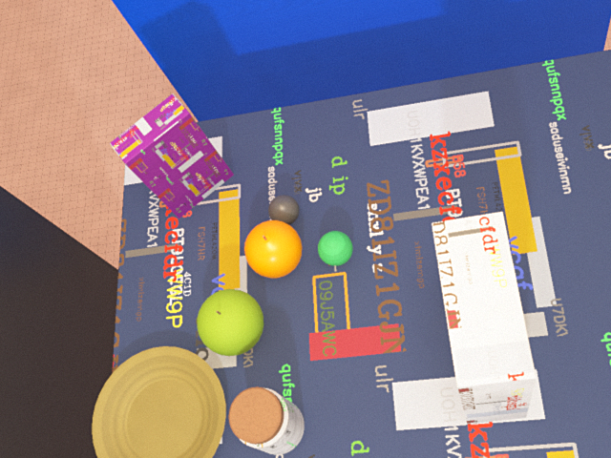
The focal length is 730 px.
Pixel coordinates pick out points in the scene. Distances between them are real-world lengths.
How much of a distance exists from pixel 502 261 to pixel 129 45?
174.6 cm

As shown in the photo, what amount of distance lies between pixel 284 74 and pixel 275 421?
721 mm

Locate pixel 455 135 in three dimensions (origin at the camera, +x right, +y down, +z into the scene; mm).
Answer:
(193, -119, 935)

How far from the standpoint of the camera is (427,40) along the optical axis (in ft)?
4.016

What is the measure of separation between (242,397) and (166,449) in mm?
160

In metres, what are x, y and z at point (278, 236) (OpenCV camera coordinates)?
(-0.033, 0.009, 0.869)

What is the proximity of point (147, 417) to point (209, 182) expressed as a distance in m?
0.311

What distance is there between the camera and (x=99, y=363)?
1.460 meters

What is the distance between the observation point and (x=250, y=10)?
3.721ft

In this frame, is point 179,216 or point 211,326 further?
point 179,216

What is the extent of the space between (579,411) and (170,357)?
0.474 meters

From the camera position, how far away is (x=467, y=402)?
0.670 meters

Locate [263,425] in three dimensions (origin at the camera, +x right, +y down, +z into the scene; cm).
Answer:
(-4.4, 20.3, 75.1)

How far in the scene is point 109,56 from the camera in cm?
213.5

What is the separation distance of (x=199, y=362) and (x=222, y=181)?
25.1 centimetres

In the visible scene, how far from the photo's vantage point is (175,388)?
0.889 meters

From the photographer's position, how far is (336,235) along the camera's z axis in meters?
0.877

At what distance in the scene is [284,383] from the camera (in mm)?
863

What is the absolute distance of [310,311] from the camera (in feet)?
2.920

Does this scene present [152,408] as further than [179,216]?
No
